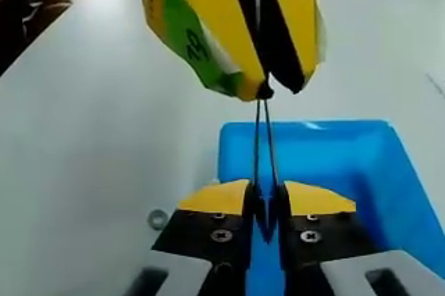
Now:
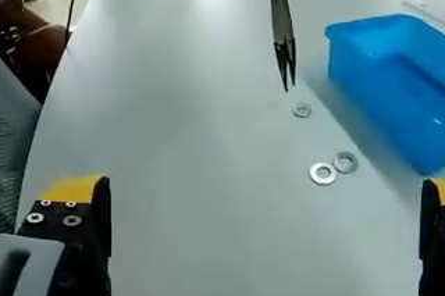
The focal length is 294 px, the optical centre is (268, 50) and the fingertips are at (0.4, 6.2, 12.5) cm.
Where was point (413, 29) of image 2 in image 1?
[382, 146]
